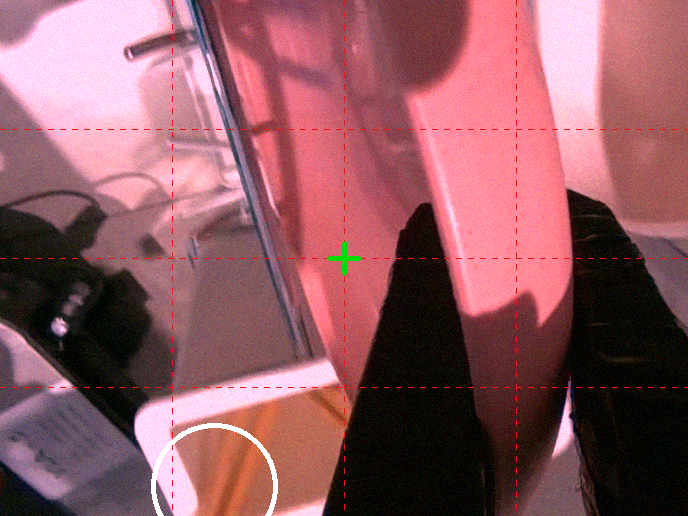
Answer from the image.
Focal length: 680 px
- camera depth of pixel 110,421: 64.1cm
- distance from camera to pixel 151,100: 68.6cm
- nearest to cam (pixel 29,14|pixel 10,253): Pixel 29,14
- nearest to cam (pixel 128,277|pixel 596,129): Pixel 596,129
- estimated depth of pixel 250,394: 25.8cm
